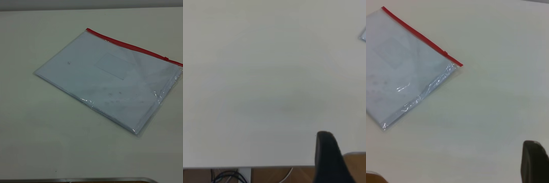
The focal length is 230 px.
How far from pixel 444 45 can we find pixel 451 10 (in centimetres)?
13.5

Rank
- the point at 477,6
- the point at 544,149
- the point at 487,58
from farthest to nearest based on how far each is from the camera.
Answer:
the point at 477,6, the point at 487,58, the point at 544,149

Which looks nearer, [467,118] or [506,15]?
[467,118]

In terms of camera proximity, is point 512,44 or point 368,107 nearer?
point 368,107

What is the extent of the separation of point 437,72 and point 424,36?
0.395ft

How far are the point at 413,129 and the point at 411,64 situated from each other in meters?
0.168

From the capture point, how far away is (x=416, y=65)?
56.4 centimetres

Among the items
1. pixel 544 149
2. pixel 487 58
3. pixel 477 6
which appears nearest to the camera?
pixel 544 149

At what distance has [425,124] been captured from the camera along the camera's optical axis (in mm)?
486

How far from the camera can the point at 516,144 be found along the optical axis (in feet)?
1.536

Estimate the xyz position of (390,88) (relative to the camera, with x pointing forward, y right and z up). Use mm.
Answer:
(528, -151, 6)

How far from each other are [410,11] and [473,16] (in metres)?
0.180

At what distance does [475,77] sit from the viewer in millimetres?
552

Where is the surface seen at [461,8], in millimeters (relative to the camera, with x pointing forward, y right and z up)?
(678, 11, 242)

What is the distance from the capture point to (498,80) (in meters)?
0.550

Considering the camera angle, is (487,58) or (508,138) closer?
(508,138)

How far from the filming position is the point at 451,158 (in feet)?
1.478

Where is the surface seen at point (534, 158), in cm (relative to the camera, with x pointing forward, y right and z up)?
(10.3, 3.4, -3.0)

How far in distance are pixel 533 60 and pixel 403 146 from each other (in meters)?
0.375

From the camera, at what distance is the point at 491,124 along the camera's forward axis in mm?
490

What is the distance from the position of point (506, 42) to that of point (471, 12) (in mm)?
145

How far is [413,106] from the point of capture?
0.506m

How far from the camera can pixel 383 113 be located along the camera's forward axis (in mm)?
495
